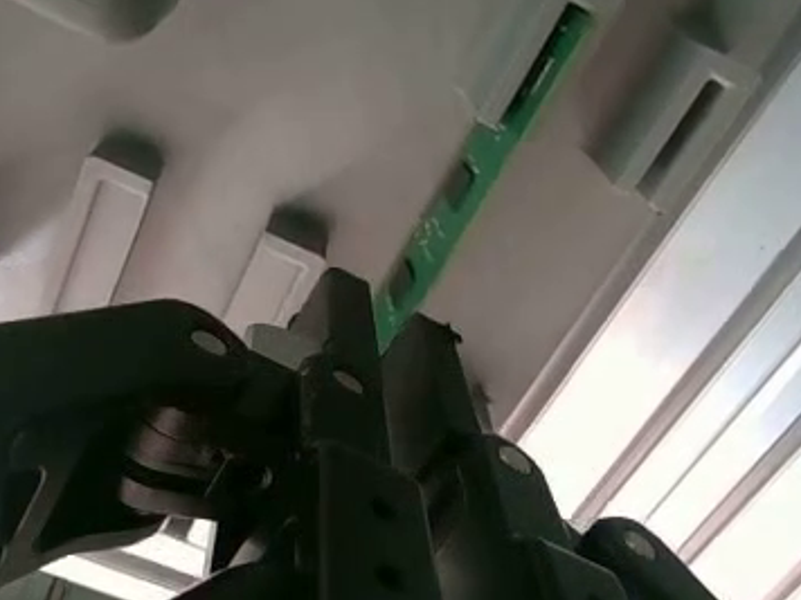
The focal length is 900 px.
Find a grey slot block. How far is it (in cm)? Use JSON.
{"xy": [671, 129], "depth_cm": 19.7}
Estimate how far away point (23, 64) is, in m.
0.217
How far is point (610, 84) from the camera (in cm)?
21.5
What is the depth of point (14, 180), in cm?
23.2
